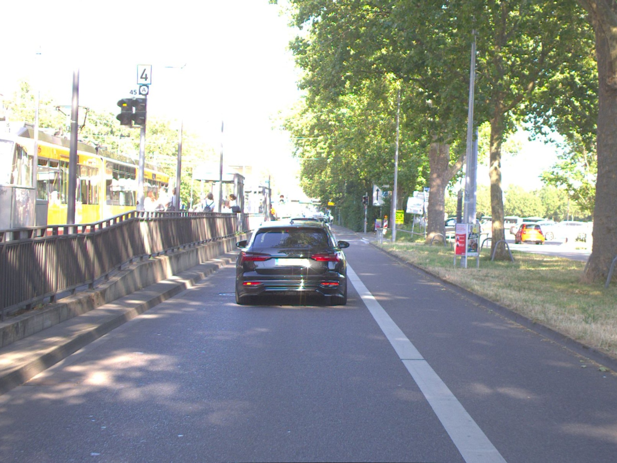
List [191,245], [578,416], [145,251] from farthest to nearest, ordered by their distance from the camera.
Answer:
[191,245] → [145,251] → [578,416]

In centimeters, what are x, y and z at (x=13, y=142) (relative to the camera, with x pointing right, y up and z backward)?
(-805, 243, -3615)

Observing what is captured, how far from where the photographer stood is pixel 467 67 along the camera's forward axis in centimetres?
4141

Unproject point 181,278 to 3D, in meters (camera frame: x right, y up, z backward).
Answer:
(-2.59, -0.95, -26.91)

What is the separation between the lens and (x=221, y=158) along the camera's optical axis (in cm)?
5492

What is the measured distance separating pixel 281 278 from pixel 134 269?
2770 millimetres

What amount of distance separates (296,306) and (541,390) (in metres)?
10.00

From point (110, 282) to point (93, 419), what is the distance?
10.7 metres

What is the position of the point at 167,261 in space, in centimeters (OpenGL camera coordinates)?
(-280, -60, -2630)

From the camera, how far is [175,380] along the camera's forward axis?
39.0 feet

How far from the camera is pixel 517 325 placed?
59.9ft

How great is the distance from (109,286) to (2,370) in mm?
8186

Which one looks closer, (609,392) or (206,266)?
(609,392)

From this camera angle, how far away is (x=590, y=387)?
1160cm

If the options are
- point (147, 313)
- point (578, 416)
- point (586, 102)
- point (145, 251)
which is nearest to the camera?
point (578, 416)

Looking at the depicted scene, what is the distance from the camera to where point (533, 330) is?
17451mm

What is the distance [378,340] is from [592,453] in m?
7.29

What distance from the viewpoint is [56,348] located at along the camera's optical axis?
13226mm

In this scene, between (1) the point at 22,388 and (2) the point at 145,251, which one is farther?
(2) the point at 145,251

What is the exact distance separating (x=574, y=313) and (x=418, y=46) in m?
22.7

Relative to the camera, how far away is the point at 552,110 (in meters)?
45.6

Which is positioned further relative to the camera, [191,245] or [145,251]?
[191,245]

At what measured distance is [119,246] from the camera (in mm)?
20775
